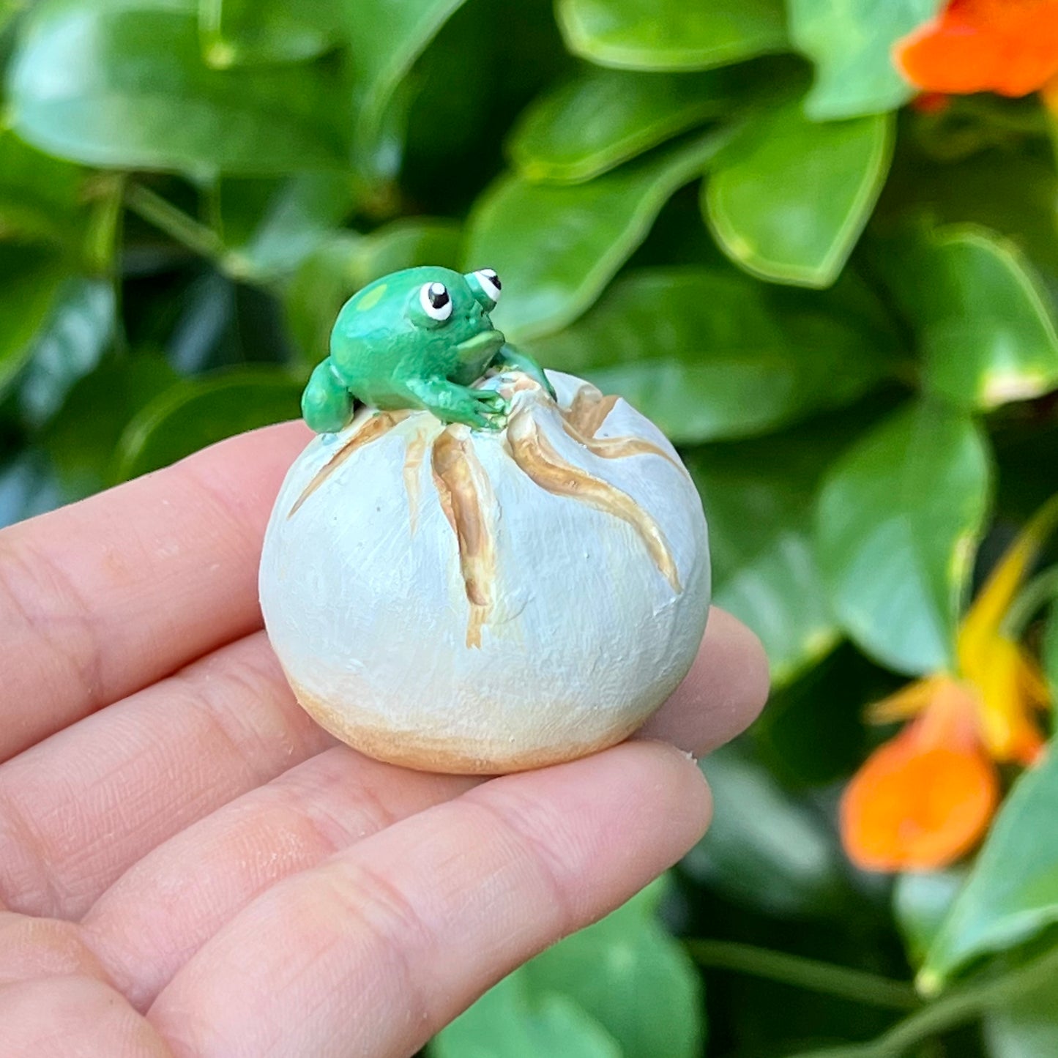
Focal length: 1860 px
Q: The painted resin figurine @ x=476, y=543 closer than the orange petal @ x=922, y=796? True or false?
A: true
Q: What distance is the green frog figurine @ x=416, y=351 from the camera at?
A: about 187 millimetres
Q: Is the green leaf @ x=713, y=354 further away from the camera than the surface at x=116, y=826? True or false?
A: true
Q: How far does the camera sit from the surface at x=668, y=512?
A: about 193 millimetres
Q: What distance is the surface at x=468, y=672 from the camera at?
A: about 188 millimetres
